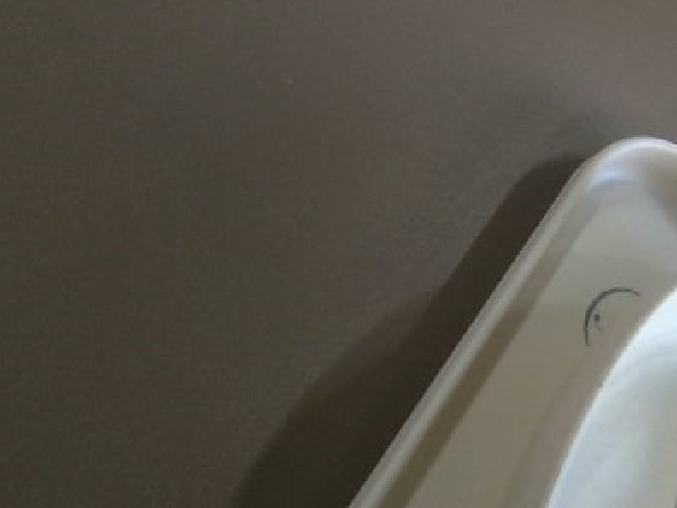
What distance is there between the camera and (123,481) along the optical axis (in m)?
0.149

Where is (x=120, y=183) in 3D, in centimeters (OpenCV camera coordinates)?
(-4.2, -1.3, 15.9)

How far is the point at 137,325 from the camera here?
0.155 metres

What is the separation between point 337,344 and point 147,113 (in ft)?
0.202

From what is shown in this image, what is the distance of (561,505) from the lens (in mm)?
173

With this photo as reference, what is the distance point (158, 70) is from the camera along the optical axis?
0.167 m

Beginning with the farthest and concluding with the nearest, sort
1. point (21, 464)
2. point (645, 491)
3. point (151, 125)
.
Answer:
1. point (645, 491)
2. point (151, 125)
3. point (21, 464)

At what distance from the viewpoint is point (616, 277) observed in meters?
0.216

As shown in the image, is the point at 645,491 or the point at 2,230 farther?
the point at 645,491

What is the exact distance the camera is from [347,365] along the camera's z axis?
0.175 m

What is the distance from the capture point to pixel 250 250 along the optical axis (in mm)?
169

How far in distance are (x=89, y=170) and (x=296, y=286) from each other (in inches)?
1.85

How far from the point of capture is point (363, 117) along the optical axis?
0.189 m

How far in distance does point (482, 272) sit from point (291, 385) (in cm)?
5.9

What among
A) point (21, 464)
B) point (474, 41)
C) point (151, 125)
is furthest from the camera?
point (474, 41)

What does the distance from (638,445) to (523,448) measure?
28 millimetres

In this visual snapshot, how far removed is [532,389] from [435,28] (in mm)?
95

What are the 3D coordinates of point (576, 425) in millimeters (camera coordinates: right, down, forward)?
(48, 34, 155)

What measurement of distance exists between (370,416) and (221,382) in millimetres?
35

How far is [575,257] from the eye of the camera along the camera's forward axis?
0.210 meters

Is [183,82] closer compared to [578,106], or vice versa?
[183,82]

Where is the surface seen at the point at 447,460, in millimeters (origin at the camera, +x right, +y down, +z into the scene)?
(25, 48, 182)

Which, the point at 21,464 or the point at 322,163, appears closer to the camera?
the point at 21,464
